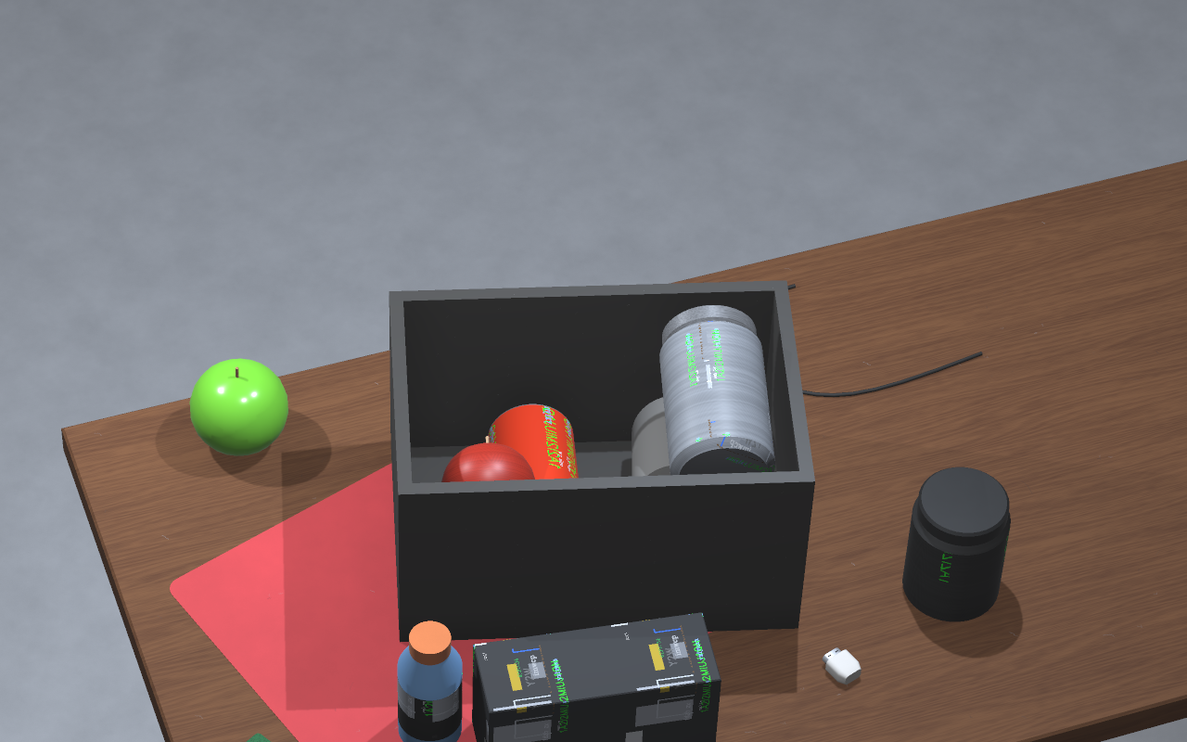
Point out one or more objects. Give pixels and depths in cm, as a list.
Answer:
- box [599, 684]: 270.8 cm
- jar [957, 544]: 280.8 cm

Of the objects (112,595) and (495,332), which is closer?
(495,332)

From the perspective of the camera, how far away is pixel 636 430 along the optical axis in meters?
2.921

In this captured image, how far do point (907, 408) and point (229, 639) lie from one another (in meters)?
0.576

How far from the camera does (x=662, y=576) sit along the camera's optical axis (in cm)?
281.0

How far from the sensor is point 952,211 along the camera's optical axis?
13.568ft

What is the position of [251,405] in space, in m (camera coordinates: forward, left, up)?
(2.918, 0.262, -0.027)

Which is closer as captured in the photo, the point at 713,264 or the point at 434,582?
the point at 434,582

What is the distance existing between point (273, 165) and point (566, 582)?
4.699 feet

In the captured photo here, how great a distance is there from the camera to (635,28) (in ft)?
14.159

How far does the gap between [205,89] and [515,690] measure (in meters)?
1.659

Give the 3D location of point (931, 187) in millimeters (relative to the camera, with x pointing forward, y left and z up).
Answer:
(4158, -369, 200)

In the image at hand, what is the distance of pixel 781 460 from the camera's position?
2.858 meters

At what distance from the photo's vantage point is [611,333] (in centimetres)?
289.1

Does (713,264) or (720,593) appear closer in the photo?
(720,593)

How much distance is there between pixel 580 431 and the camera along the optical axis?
2973 millimetres

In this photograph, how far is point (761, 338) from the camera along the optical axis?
2907 millimetres

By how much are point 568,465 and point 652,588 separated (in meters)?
0.122
